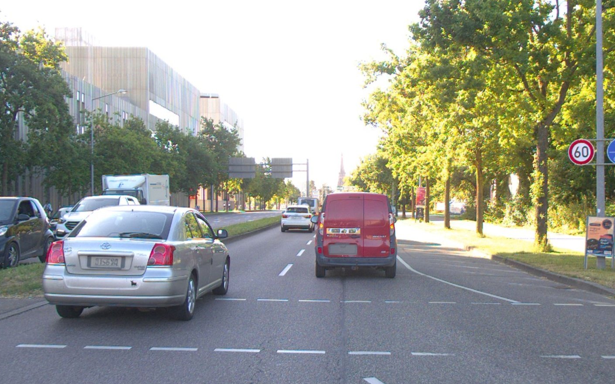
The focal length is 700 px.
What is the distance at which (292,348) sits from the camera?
779cm

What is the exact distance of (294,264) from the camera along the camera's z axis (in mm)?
18563

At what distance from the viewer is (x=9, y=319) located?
9373 millimetres

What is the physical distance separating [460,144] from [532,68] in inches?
257

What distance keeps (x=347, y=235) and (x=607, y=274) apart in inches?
222

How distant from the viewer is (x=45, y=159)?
4529 cm

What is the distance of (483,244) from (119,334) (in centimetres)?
1993

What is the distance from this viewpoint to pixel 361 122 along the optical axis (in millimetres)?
52699

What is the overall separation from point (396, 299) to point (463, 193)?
202 feet

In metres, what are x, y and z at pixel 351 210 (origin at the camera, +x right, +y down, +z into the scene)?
(0.90, 0.36, 14.27)

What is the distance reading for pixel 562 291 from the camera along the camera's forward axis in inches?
516

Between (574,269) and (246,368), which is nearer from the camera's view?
(246,368)

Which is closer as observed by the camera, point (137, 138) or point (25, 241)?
point (25, 241)

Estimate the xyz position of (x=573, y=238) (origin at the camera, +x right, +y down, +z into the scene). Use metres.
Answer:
(10.94, 1.84, 28.23)

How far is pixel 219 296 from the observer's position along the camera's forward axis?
11.4m

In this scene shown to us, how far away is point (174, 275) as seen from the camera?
8413mm

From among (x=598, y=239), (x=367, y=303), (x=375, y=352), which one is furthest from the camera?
(x=598, y=239)

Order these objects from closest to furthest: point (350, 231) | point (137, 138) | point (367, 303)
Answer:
1. point (367, 303)
2. point (350, 231)
3. point (137, 138)

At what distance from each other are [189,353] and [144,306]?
2.90 ft

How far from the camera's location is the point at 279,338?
8297 millimetres

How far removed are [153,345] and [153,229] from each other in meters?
1.50

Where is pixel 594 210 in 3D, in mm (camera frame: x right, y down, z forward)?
(13588, 816, 32436)

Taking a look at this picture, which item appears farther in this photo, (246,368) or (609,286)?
(609,286)
